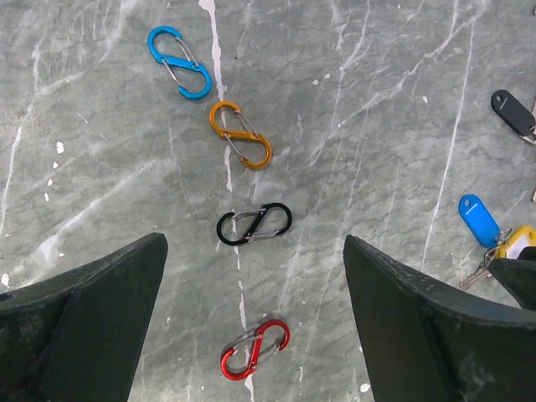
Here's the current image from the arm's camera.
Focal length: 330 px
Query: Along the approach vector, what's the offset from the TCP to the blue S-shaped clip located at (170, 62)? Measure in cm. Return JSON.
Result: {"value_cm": 12.0}
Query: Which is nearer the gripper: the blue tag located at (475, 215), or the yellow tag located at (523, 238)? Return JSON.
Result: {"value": "blue tag"}
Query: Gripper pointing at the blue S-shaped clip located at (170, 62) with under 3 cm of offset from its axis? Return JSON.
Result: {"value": false}
